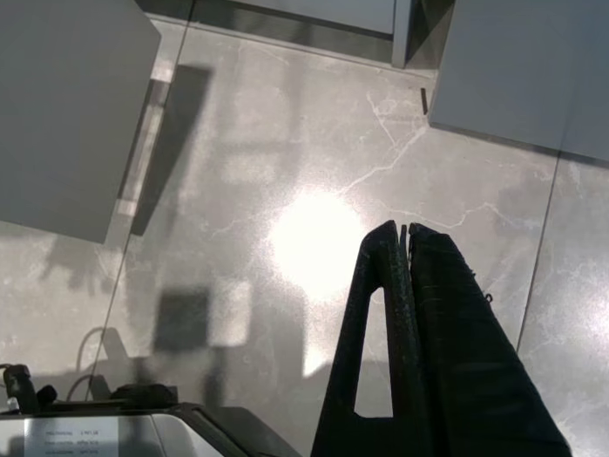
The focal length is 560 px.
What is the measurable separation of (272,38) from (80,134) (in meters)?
0.336

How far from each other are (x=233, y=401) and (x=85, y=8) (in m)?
0.540

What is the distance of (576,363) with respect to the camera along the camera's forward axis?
74.1cm

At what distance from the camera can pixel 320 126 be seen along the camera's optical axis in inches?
33.23

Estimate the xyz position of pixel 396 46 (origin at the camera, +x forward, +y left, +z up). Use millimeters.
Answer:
(780, -133, 254)

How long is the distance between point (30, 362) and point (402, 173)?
0.628 metres

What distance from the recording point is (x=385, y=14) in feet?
2.358

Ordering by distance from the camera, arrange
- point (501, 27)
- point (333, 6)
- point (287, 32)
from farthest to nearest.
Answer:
point (287, 32), point (333, 6), point (501, 27)

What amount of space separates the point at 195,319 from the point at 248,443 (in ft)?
0.650

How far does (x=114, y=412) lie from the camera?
584mm

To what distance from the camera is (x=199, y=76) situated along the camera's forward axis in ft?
2.892

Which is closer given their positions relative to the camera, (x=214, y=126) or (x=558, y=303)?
(x=558, y=303)

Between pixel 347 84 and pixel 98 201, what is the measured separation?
1.278 feet

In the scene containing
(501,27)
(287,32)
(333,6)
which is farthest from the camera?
(287,32)

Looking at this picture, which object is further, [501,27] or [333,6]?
[333,6]

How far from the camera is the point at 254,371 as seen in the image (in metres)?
0.815

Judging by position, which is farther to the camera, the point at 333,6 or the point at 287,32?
the point at 287,32

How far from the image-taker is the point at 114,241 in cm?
87.1

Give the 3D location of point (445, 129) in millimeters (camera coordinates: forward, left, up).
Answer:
(816, -213, 147)

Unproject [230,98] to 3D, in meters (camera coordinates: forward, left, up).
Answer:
(0.870, 0.107, 0.195)

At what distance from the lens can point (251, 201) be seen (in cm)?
84.6

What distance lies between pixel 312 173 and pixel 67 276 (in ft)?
1.321

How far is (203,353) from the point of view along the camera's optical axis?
830 mm
